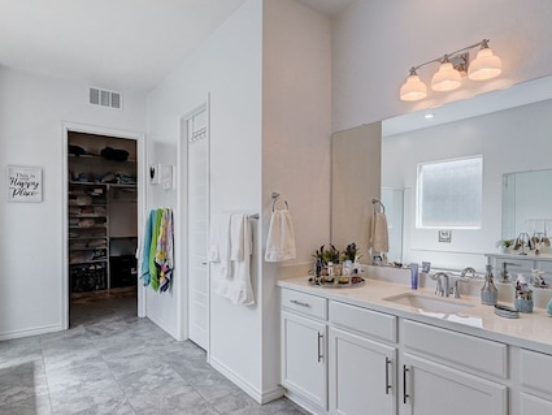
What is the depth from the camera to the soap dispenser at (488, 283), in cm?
190.1
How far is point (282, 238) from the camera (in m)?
2.445
